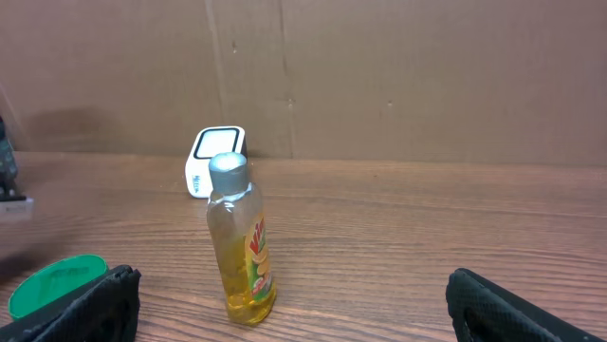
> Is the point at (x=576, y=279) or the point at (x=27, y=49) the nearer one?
point at (x=576, y=279)
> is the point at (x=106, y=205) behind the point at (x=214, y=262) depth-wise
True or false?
true
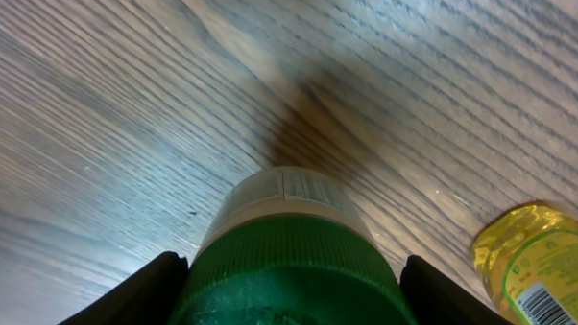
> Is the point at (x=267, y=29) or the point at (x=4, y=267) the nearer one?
point at (x=267, y=29)
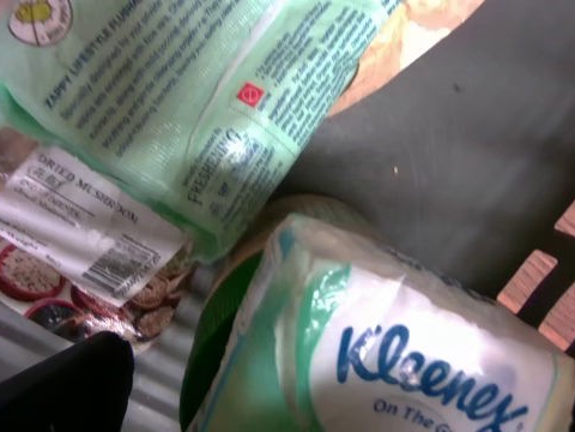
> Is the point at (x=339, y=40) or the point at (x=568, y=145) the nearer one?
point at (x=339, y=40)
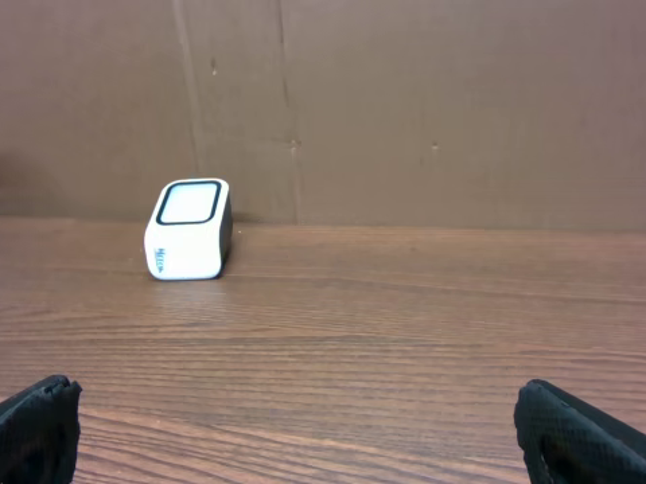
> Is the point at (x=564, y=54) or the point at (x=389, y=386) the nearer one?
point at (x=389, y=386)
